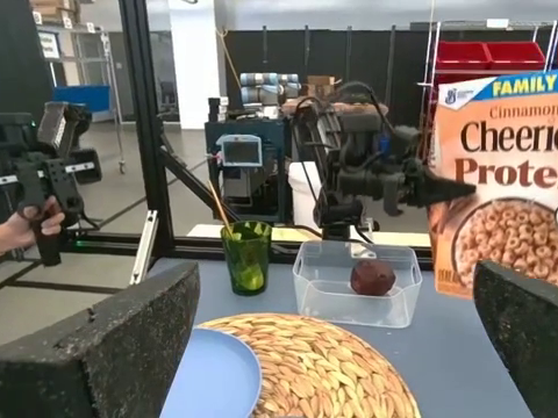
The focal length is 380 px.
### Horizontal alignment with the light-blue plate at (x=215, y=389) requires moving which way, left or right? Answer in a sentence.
Aligning the TCP with the light-blue plate at (x=215, y=389) requires a shift to the left.

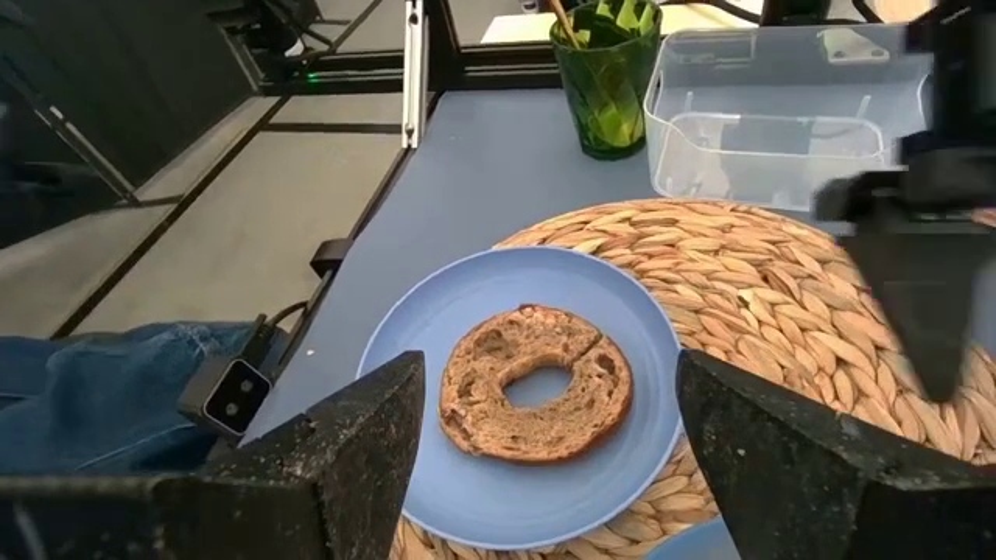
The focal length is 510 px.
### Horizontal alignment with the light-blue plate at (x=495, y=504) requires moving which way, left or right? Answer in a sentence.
Aligning the TCP with the light-blue plate at (x=495, y=504) requires a shift to the left.

